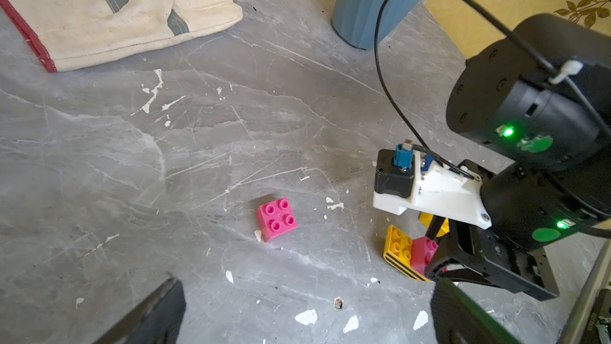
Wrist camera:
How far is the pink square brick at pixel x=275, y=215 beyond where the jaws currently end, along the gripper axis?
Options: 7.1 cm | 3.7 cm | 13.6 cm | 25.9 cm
13.6 cm
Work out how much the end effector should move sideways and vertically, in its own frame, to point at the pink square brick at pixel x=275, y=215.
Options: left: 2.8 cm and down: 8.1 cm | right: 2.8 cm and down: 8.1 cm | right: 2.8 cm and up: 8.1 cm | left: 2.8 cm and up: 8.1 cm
left: 2.8 cm and down: 8.1 cm
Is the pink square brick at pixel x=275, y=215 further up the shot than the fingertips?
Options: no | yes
yes
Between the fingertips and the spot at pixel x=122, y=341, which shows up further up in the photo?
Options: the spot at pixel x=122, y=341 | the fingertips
the fingertips
